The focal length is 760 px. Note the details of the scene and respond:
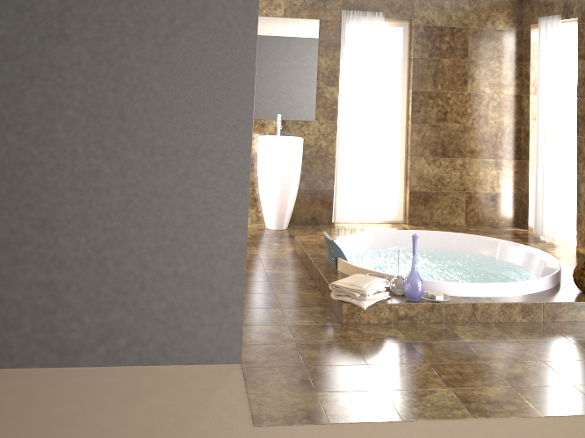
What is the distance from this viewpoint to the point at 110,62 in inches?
157

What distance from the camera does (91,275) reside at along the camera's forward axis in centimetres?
418

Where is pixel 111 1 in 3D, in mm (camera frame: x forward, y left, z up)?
(3927, 969, 1126)

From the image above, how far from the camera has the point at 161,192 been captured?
164 inches

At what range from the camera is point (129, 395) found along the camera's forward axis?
3.95m

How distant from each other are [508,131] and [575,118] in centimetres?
73

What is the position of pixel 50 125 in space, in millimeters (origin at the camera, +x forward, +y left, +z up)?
(4007, 1259, 473)

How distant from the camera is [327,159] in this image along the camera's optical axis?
8149mm

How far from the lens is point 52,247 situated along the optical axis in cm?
413

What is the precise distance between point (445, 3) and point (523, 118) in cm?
153

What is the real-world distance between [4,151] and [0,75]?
39 centimetres

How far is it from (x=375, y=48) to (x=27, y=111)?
476cm

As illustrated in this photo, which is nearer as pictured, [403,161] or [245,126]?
[245,126]

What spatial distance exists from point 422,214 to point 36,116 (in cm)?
521

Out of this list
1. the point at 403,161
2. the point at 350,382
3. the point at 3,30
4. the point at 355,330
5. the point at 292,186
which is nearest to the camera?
the point at 3,30

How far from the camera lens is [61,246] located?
4.13 m

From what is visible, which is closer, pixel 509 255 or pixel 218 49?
pixel 218 49

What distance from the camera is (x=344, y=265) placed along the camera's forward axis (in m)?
5.78

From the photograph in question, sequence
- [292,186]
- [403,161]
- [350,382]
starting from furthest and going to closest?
[403,161] → [292,186] → [350,382]

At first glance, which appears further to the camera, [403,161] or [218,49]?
[403,161]

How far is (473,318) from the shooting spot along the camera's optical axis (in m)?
5.20

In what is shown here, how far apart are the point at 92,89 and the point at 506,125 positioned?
5557 mm

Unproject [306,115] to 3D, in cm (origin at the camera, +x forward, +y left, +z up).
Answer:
(803, -15, 106)
